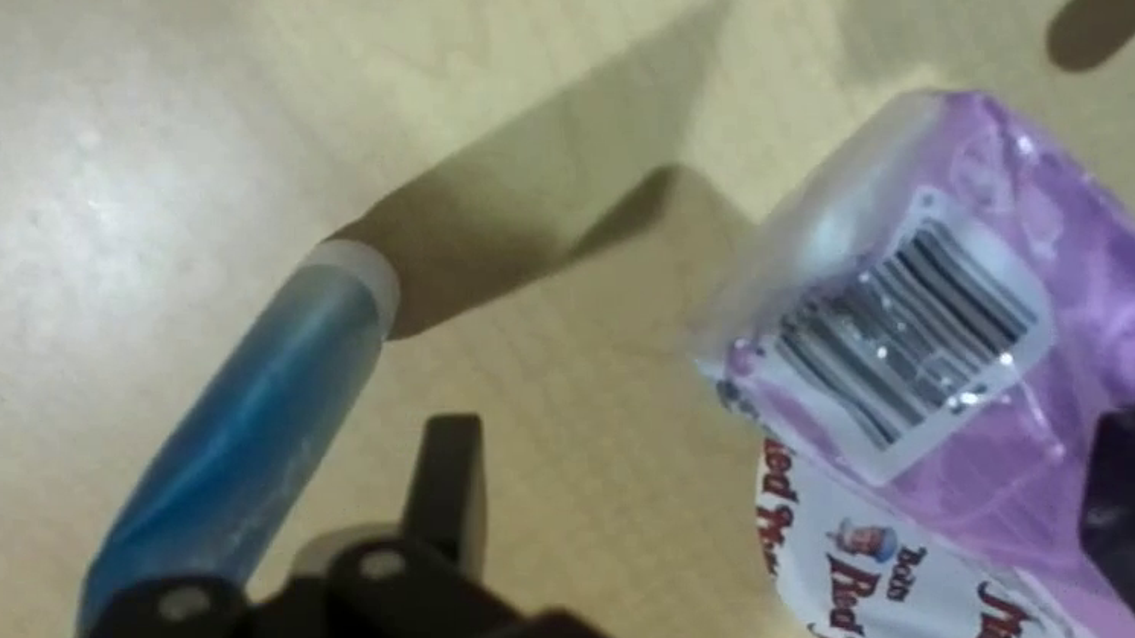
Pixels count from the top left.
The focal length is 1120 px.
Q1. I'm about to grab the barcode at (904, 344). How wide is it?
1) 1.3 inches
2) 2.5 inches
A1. 1)

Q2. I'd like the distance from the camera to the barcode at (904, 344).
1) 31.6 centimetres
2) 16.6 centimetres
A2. 2)

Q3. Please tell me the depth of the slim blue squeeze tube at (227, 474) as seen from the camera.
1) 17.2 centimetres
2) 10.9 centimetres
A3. 1)

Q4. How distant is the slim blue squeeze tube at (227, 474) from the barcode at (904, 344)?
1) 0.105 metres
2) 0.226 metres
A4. 1)

